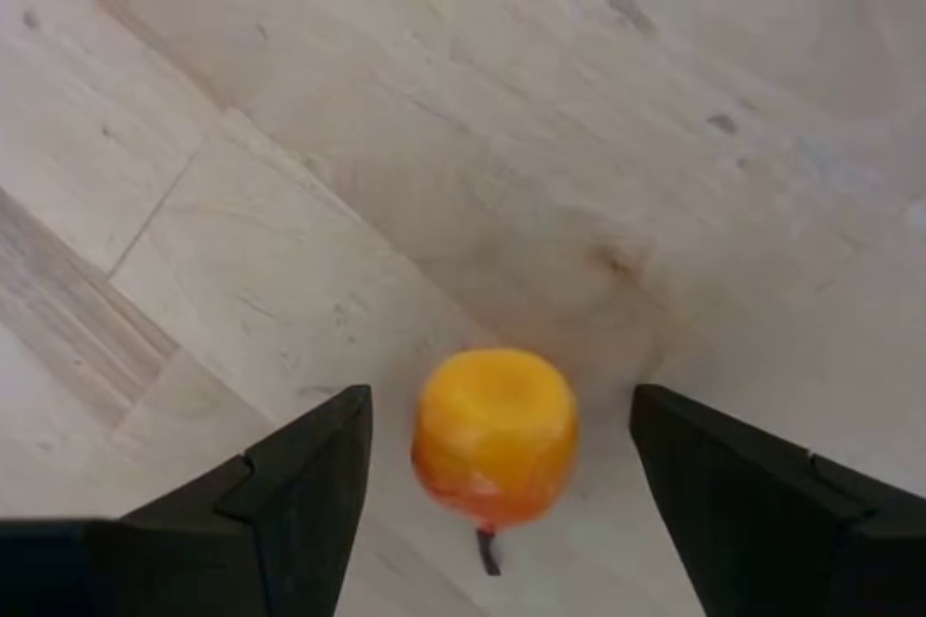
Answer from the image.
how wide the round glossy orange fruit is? 2.9 cm
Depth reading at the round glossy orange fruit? 9.4 cm
